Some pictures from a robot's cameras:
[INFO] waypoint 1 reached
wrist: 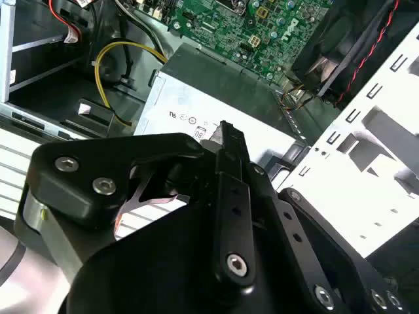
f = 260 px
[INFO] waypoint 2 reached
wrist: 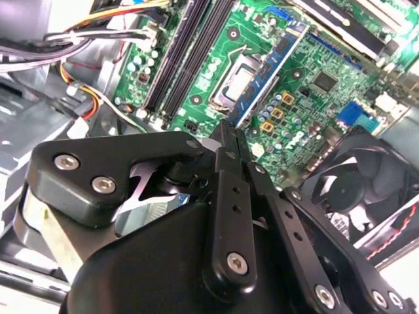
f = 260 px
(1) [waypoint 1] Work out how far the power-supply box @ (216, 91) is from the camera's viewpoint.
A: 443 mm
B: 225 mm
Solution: B
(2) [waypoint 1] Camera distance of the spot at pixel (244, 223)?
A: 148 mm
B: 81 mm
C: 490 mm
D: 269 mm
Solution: B
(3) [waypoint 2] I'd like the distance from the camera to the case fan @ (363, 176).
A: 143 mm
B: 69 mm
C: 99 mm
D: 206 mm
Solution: D
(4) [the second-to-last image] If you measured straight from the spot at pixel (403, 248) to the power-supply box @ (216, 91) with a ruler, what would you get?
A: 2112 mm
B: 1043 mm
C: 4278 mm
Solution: A
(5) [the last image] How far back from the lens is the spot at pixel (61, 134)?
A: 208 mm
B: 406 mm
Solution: A
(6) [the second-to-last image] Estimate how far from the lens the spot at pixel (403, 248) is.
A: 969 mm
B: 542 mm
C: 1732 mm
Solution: C
